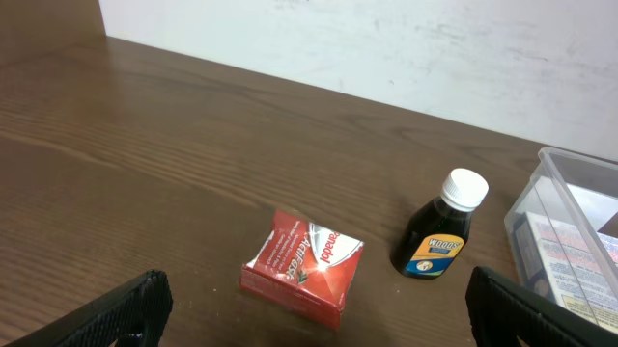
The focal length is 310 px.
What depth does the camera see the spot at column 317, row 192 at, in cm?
37.1
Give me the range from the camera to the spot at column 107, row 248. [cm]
27.1
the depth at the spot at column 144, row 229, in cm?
29.2
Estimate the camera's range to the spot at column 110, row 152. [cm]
37.0
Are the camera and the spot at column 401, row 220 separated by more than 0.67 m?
No
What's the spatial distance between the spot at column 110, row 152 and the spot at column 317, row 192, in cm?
25.0
